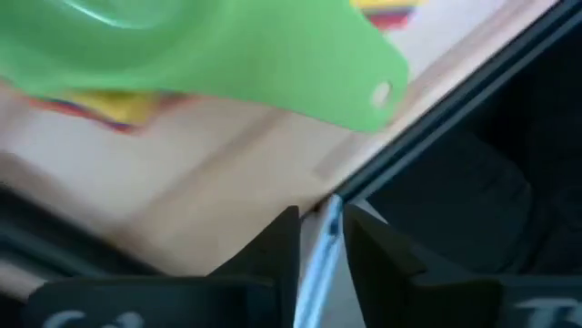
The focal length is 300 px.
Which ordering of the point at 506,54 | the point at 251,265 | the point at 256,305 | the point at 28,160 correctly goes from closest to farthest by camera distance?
the point at 256,305 < the point at 251,265 < the point at 28,160 < the point at 506,54

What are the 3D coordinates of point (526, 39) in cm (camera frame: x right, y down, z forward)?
(14.1, -7.7, 17.6)

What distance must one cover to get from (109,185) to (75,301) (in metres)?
0.132

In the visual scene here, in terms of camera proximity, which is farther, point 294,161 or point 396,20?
point 294,161

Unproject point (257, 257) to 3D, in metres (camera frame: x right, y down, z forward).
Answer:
(-0.008, 0.020, 0.066)

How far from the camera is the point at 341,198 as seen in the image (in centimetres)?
19.3

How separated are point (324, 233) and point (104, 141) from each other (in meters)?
0.125

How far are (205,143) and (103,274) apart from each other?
0.288 ft

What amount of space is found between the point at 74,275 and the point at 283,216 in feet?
0.423

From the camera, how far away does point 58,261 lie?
144 mm

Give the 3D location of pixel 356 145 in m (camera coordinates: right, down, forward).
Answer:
(0.039, -0.013, 0.184)

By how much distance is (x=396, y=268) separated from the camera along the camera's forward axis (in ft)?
0.203

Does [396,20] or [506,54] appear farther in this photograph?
[506,54]

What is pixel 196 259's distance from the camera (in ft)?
0.630

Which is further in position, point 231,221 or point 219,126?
point 231,221

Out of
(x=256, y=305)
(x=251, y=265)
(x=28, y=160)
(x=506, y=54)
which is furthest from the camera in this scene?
(x=506, y=54)

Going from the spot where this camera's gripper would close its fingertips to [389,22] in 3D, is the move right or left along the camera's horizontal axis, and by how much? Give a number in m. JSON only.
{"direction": "right", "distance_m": 0.039}

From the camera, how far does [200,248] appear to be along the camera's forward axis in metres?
0.188

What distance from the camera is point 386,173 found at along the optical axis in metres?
0.193

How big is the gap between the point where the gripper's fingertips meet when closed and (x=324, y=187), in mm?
85

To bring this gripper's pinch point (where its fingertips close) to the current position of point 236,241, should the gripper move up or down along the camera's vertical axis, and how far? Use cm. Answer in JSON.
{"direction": "down", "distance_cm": 3.0}

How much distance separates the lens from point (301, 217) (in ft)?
0.643

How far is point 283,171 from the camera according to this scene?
0.583 feet

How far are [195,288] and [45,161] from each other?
144 millimetres

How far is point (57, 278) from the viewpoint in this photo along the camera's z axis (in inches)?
5.83

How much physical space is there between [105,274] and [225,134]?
0.098 m

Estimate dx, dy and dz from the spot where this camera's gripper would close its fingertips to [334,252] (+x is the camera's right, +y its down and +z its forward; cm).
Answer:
(1.4, 3.2, 6.5)
